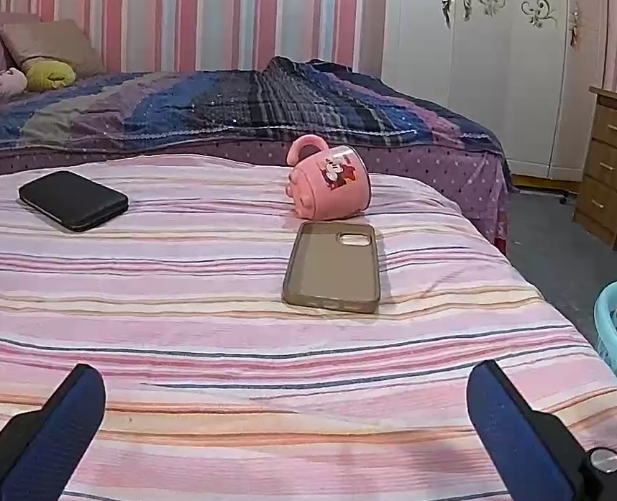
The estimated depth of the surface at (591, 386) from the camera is 25 cm.
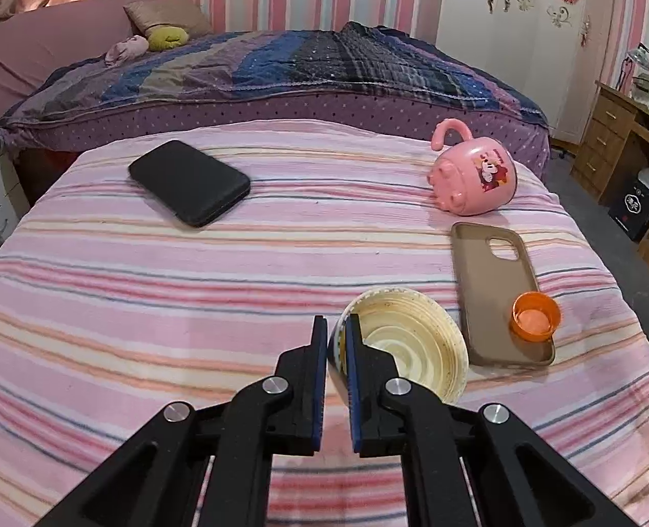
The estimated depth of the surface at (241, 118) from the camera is 77 cm.
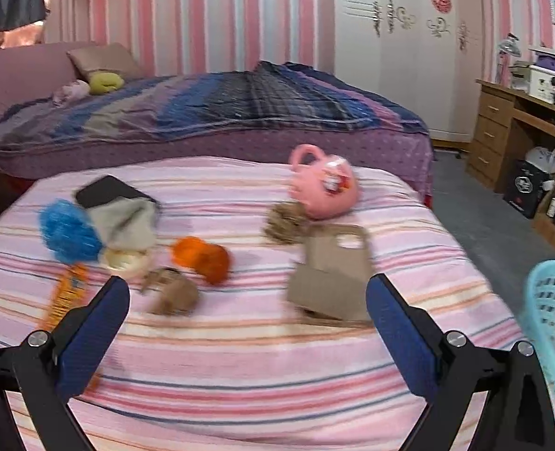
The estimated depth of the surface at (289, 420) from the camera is 17 cm.
